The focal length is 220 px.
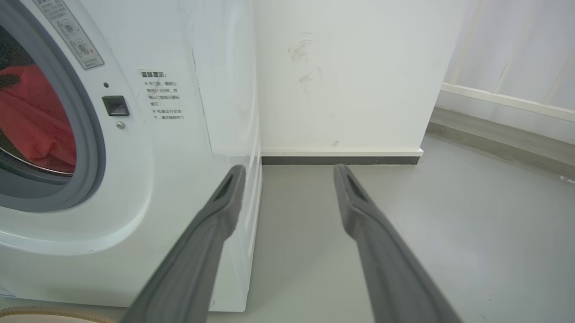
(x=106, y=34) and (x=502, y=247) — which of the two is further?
(x=502, y=247)

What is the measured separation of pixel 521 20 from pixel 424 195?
1.058 m

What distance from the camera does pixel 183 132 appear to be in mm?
235

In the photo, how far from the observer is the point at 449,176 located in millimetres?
904

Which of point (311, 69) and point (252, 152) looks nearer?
point (252, 152)

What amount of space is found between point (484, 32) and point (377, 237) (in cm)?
162.7

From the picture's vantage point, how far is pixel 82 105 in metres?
0.236

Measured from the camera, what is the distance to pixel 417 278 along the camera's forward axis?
60 mm

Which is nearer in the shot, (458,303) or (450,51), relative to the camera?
(458,303)

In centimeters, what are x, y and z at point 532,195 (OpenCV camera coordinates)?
(93.1, 14.0, 79.1)

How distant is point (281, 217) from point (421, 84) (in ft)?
2.264

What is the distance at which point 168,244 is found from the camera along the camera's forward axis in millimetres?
338

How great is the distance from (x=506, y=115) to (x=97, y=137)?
1738mm

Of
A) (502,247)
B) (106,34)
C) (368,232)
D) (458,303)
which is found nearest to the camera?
(368,232)

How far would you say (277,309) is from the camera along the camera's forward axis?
0.500 metres

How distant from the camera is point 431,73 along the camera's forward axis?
2.538 ft

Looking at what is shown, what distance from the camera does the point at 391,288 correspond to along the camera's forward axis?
6.0 cm

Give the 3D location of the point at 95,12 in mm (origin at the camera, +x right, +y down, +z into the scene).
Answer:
(-158, -121, 174)

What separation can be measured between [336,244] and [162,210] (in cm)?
50.5

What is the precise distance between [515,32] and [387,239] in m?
1.623

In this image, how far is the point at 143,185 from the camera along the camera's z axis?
29.4 cm

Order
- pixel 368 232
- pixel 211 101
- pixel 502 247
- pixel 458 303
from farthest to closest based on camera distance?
pixel 502 247 → pixel 458 303 → pixel 211 101 → pixel 368 232

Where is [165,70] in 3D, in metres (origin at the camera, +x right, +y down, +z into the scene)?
(-0.111, -0.082, 0.201)
